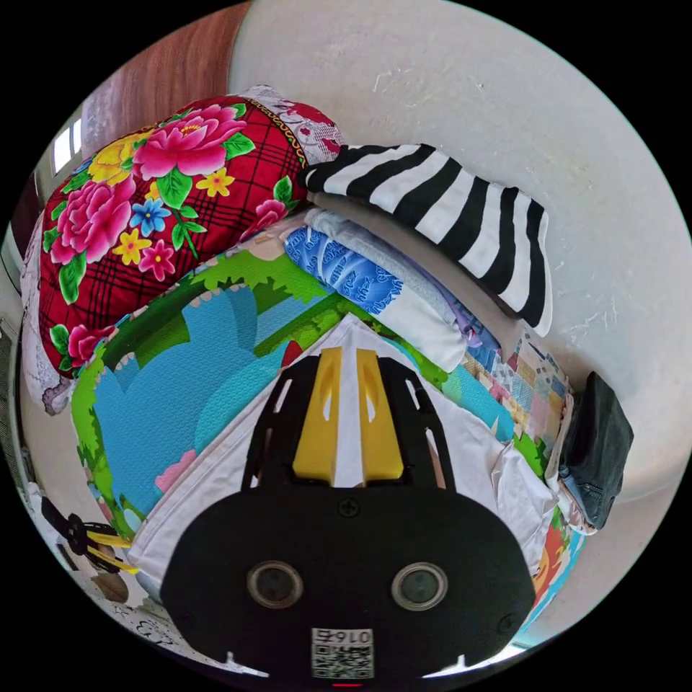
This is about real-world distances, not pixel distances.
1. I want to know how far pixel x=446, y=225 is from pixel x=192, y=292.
About 516 millimetres
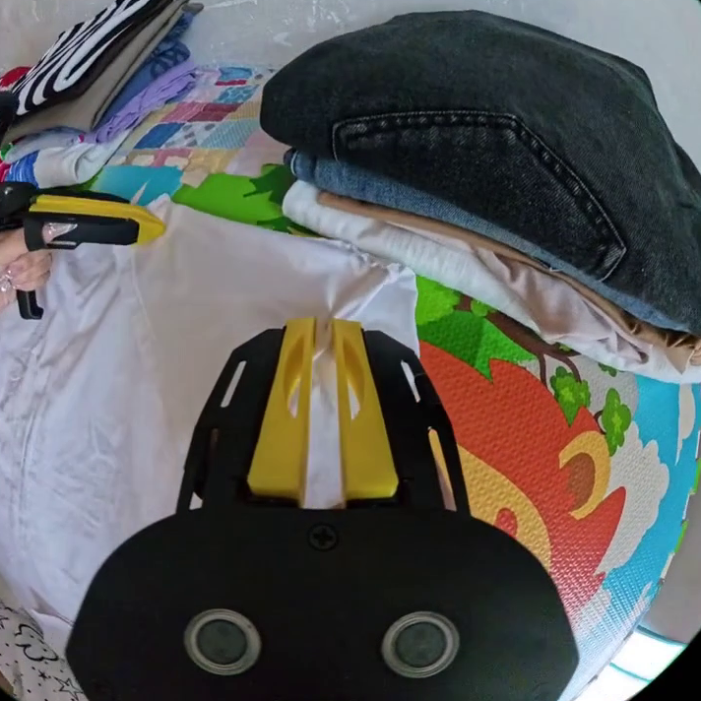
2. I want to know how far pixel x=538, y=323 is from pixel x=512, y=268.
About 56 millimetres
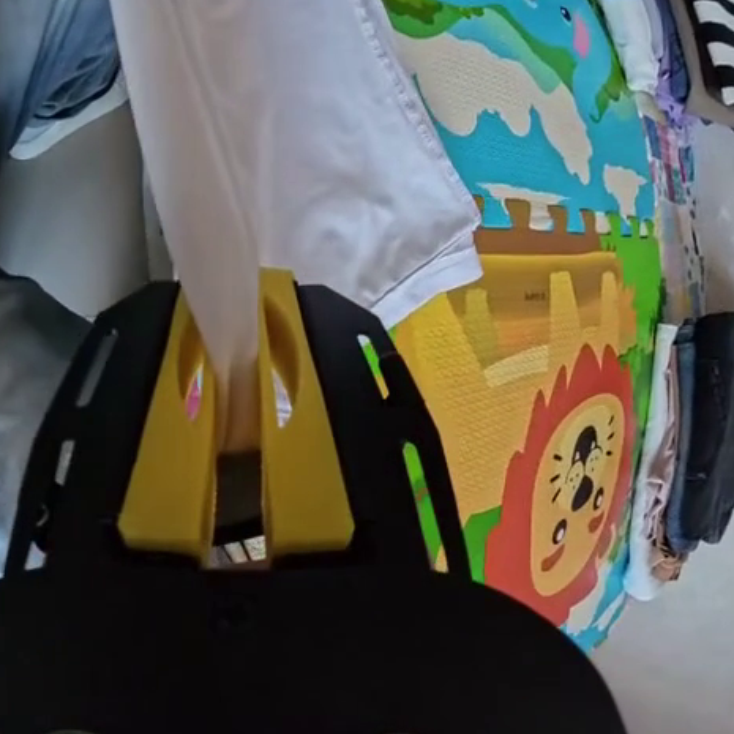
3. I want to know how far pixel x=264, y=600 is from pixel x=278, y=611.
About 2 millimetres
